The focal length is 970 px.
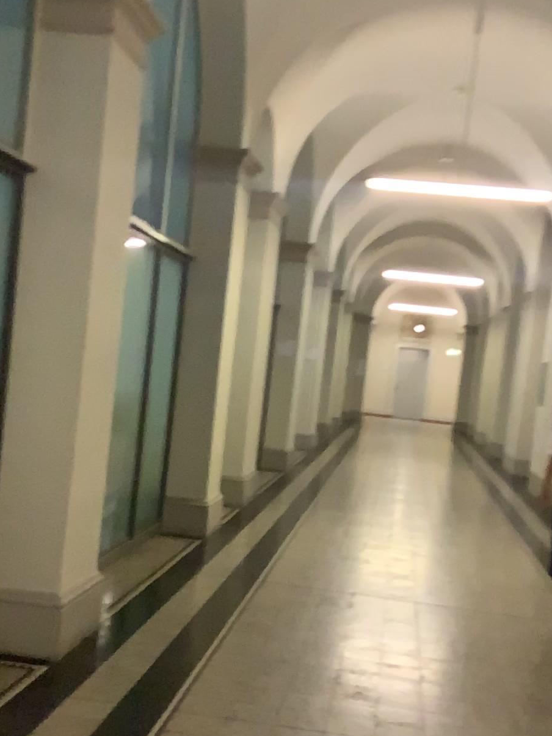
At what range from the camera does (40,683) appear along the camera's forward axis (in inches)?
157

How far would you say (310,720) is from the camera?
3.86m

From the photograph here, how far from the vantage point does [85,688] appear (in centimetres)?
394

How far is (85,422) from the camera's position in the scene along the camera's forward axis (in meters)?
4.48

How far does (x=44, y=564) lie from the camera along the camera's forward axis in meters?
4.41

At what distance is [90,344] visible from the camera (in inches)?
175

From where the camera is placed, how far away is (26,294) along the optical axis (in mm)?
4403

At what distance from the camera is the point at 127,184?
483 cm

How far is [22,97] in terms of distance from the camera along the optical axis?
440cm

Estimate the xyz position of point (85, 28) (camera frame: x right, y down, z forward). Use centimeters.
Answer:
(-85, -152, 444)

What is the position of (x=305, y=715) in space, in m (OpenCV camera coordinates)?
(0.12, 1.43, 3.90)
